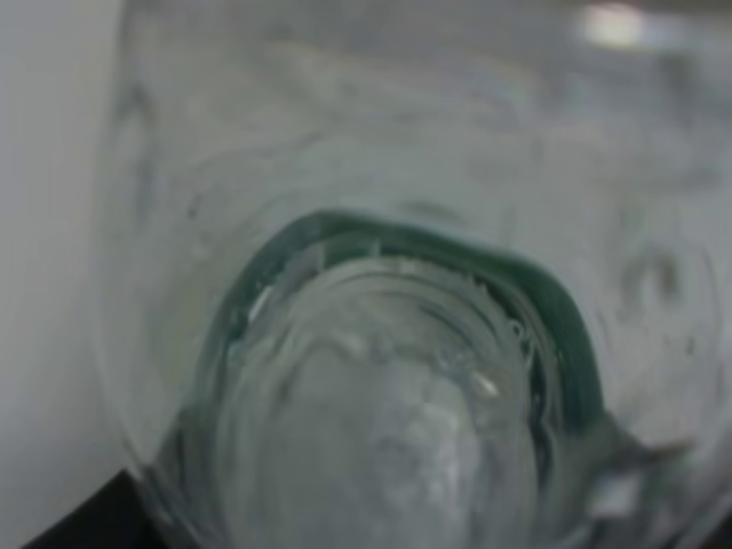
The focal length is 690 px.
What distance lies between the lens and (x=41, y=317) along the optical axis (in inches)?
8.53

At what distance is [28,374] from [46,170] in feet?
0.235

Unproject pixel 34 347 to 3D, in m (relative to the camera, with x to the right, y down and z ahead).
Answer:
(-0.100, 0.022, 0.212)

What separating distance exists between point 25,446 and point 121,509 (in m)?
0.127

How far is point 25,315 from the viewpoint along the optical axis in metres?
0.215

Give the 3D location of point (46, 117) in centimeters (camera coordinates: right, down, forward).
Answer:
(-11.2, -5.5, 24.6)

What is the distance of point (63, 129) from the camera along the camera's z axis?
0.247m

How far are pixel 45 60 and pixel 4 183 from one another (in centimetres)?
5.5

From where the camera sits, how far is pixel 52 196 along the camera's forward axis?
0.772ft

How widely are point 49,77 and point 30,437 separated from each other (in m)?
0.130

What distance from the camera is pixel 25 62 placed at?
250mm

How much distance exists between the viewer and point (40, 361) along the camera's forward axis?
0.211 meters

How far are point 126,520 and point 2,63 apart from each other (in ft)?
0.688

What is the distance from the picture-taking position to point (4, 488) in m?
0.191

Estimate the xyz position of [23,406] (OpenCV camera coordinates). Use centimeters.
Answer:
(-9.9, 3.8, 20.3)

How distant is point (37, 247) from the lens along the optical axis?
0.738 ft

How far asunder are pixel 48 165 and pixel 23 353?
0.222 feet

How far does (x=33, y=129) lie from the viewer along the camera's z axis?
24.1 cm
